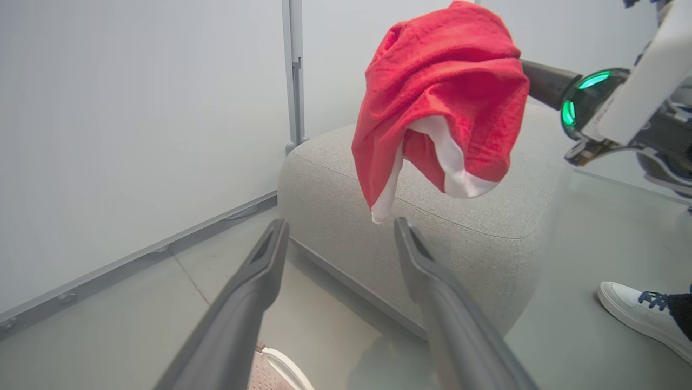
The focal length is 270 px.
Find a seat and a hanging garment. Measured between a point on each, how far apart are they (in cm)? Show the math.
Seat: pixel (486, 212), depth ≈ 39.5 cm
Hanging garment: pixel (443, 82), depth ≈ 16.1 cm
Offset across the image ≈ 18.3 cm
Depth offset = 39.5 − 16.1 = 23.4 cm
Straight-line distance = √(offset across the image² + depth offset²) = √(18.3² + 23.4²) = 29.7 cm
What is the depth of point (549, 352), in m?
0.55
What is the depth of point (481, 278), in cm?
37.3
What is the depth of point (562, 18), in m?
0.98
